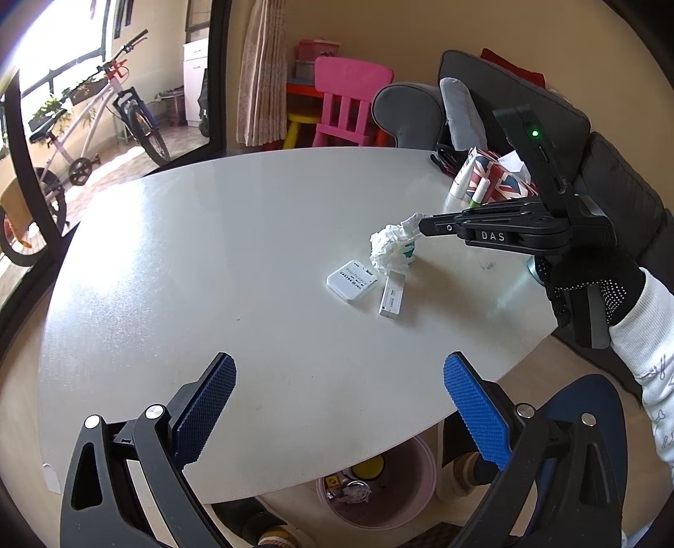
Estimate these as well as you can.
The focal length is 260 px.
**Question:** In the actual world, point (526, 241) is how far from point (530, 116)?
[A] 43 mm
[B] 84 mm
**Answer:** B

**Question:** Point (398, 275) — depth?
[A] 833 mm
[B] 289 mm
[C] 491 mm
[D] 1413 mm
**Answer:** B

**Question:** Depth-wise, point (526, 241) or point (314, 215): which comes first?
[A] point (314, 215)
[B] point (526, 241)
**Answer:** B

